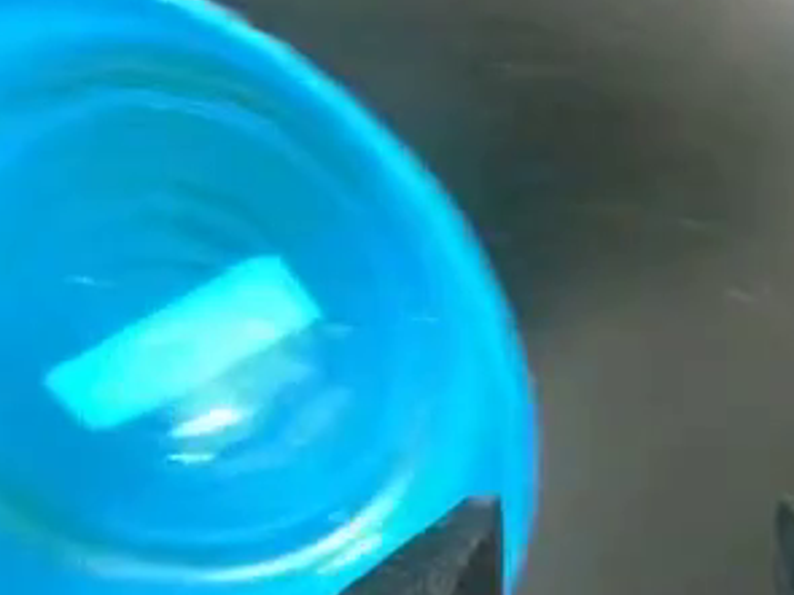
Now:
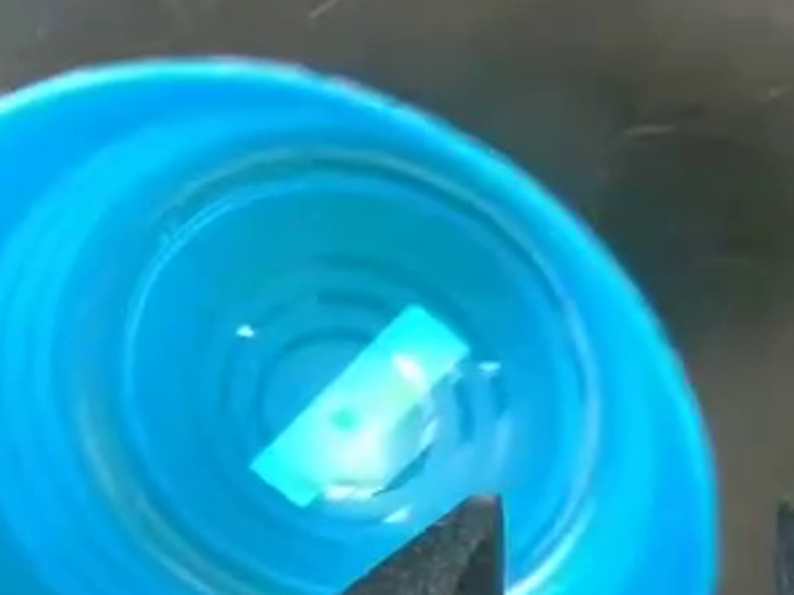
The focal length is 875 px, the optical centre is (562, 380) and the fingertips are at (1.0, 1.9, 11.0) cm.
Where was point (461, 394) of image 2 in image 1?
[308, 339]
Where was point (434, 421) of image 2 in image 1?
[280, 365]
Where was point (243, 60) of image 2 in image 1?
out of view
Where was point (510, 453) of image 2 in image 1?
[346, 400]
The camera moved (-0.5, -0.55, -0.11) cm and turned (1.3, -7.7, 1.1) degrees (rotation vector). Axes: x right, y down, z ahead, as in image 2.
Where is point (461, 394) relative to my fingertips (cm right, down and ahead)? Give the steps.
Same point in image 1: (308, 339)
Lens distortion: small
Without the rotation = (308, 339) rotated by (-1.3, 7.7, -1.1) degrees = (431, 363)
Shift in y = 363 - 394 = -31 px
Pixels from centre = 363 - 380 = -17 px
Depth = (focal length * move down - pixels from centre * move ahead) / shift = (875 * (-0.55) - (-17) * (-0.11)) / (-31) = (-481.25 - 1.87) / (-31) = -483.12 / (-31) = 15.6 cm
Right of the camera = (x - centre x) * depth / focal length = (461 - 562) * 15.6 / 875 = -1.8 cm
Down from the camera = (y - centre y) * depth / focal length = (394 - 380) * 15.6 / 875 = 0.2 cm
Offset = (right, down, depth) - fingertips = (-1.8, 0.2, 15.6) - (1.0, 1.9, 11.0) = (-2.8, -1.7, 4.6) cm
Is that point where the fingertips would close? no
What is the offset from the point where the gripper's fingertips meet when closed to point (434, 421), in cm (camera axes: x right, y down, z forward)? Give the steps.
Same point in image 1: (280, 365)
Lens distortion: small
Without the rotation = (280, 365) rotated by (-1.3, 7.7, -1.1) degrees = (405, 389)
Shift in y = 389 - 421 = -32 px
Pixels from centre = 389 - 380 = 9 px
Depth = (focal length * move down - pixels from centre * move ahead) / shift = (875 * (-0.55) - 9 * (-0.11)) / (-32) = (-481.25 - (-0.99)) / (-32) = -480.26 / (-32) = 15.0 cm
Right of the camera = (x - centre x) * depth / focal length = (434 - 562) * 15.0 / 875 = -2.2 cm
Down from the camera = (y - centre y) * depth / focal length = (421 - 380) * 15.0 / 875 = 0.7 cm
Offset = (right, down, depth) - fingertips = (-2.2, 0.7, 15.0) - (1.0, 1.9, 11.0) = (-3.2, -1.2, 4.0) cm
Is that point where the fingertips would close? no
